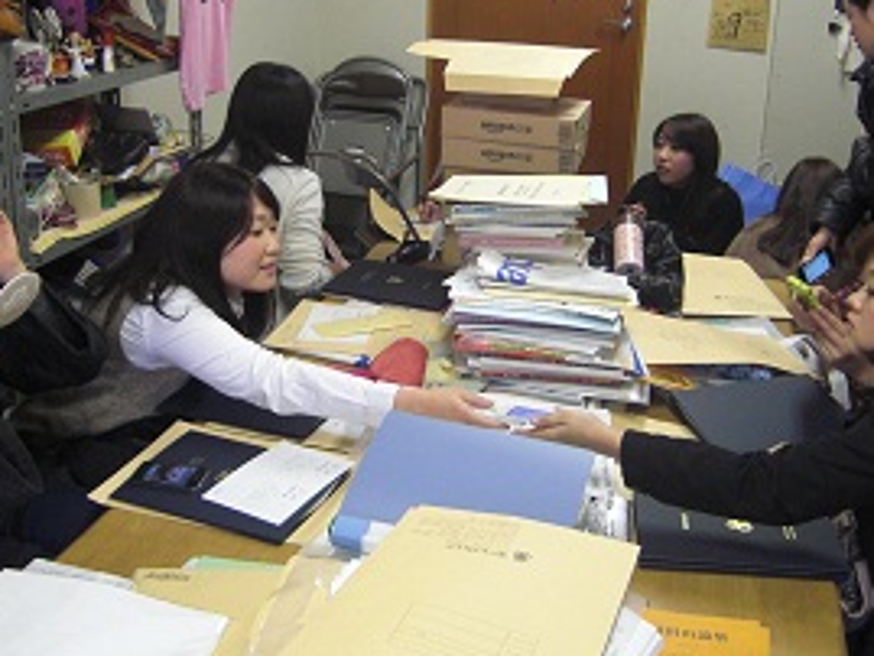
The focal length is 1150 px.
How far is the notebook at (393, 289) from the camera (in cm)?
263.4
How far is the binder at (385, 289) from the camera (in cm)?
263.4
